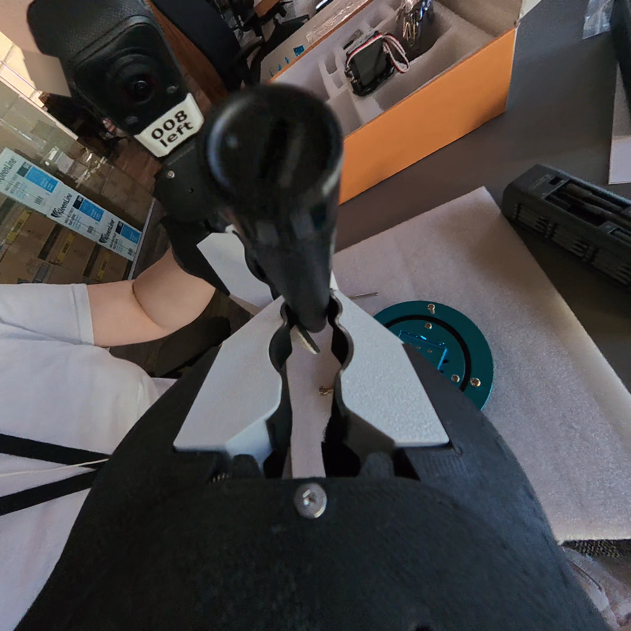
Input: How far into the scene is the open orange box at (x=427, y=126), counting from the camera?
Output: The depth of the open orange box at (x=427, y=126) is 329 mm.
Input: How far into the scene is the blue disc at (x=479, y=351), counting from the camera?
Output: The depth of the blue disc at (x=479, y=351) is 214 mm.
Input: How far into the scene is the spot at pixel (x=229, y=426), counting from the camera?
Output: The depth of the spot at pixel (x=229, y=426) is 68 mm.
Input: How far into the scene is the spot at pixel (x=125, y=85), counting from the camera?
Output: The depth of the spot at pixel (x=125, y=85) is 115 mm.
Input: How far into the scene is the loose screw at (x=324, y=390), counting from the camera?
Output: The depth of the loose screw at (x=324, y=390) is 288 mm.
